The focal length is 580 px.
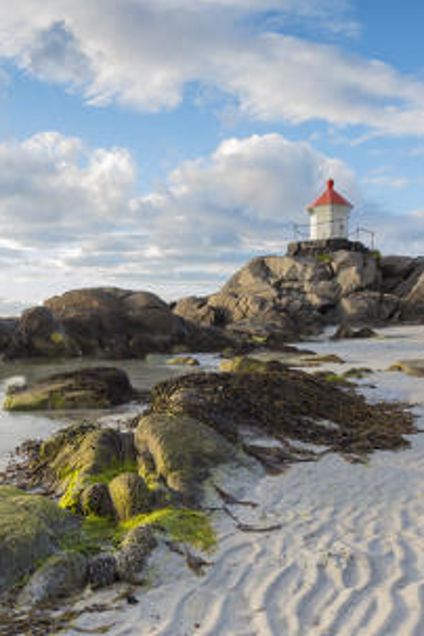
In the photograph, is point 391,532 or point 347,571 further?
point 391,532

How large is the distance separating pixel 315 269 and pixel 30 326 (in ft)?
71.0

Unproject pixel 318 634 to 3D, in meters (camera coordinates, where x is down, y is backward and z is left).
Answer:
(1.87, -3.26, -0.62)

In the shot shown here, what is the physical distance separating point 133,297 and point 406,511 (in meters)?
25.5

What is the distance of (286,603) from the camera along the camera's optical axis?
3624 mm

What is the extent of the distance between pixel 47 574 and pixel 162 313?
25.3 m

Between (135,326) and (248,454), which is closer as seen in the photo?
(248,454)

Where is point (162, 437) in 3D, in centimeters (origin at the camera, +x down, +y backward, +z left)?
(137, -642, 56)

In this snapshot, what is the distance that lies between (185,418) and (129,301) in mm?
23141

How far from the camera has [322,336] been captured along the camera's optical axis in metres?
34.6

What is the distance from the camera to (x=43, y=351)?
2635 cm

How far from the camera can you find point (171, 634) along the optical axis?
10.7 ft

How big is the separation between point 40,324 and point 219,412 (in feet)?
66.8

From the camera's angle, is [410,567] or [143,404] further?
[143,404]

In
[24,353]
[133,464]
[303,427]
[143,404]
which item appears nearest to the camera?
[133,464]

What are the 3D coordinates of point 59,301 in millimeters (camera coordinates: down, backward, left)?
(-746, -28966, 7702)

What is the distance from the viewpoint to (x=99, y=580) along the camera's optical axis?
3.90m

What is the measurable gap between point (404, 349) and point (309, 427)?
687 inches

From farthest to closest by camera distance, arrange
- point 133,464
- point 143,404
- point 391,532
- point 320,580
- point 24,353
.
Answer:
point 24,353 → point 143,404 → point 133,464 → point 391,532 → point 320,580

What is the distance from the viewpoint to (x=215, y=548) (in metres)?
4.46

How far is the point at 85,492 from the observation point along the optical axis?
5.43 meters

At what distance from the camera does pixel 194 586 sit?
12.7 ft

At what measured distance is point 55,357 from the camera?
1046 inches
